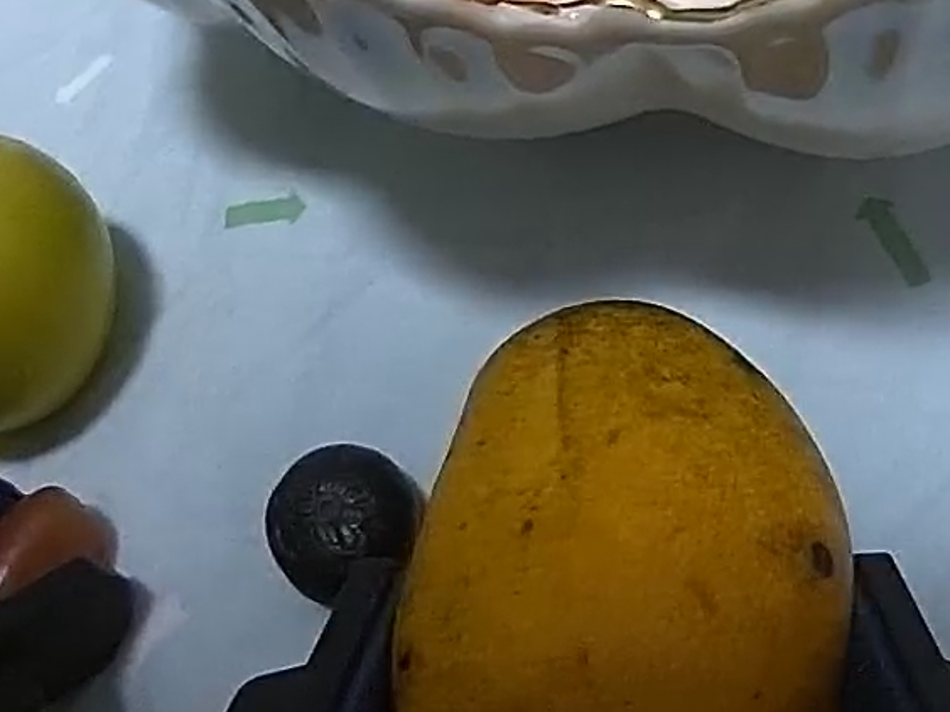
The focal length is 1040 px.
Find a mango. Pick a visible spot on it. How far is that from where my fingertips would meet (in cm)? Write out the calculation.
Where the fingertips would meet: pixel (629, 600), depth: about 12.9 cm
Mango: pixel (620, 641), depth: about 9.1 cm
Ahead = object depth - fingertip depth = 9.1 - 12.9 = -3.8 cm
Right of the fingertips: about -0.1 cm
Down from the fingertips: about -0.7 cm
Total distance = sqrt(ahead^2 + right^2 + down^2) = sqrt((-3.8)^2 + (-0.1)^2 + (-0.7)^2) = 3.9 cm
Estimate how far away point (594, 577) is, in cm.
9.5
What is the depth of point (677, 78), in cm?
10.7
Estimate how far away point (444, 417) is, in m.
0.143
